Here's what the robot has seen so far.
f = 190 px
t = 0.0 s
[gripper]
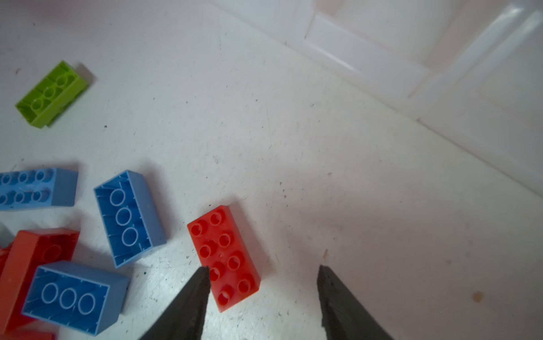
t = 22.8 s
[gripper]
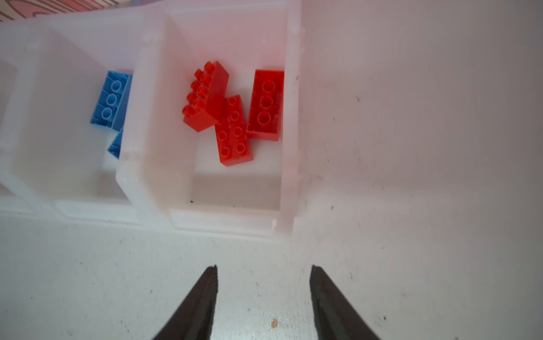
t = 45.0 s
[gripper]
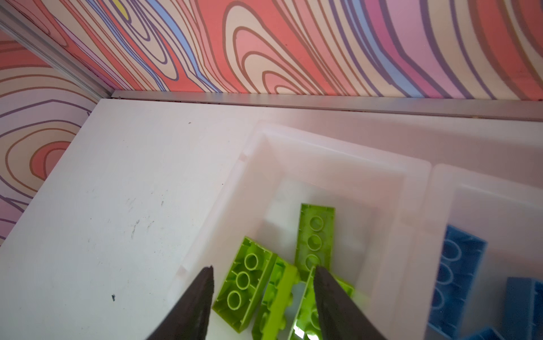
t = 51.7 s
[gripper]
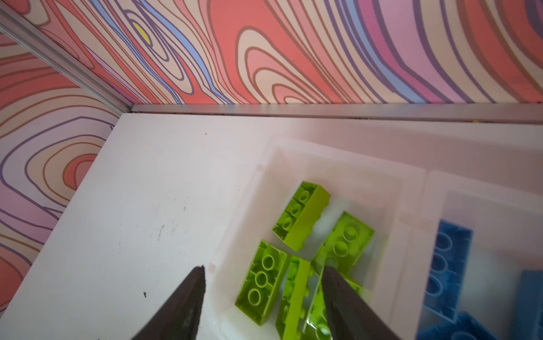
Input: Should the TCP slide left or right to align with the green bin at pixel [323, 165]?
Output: right
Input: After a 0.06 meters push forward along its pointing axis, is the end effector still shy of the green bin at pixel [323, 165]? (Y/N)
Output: Y
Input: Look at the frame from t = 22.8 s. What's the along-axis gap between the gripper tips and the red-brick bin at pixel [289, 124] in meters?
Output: 0.065 meters
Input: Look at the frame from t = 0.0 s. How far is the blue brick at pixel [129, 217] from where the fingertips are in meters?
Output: 0.132 meters
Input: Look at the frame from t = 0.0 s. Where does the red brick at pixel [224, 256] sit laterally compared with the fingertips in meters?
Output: left: 0.026 meters
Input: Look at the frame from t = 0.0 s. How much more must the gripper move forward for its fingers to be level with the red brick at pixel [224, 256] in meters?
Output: 0.039 meters
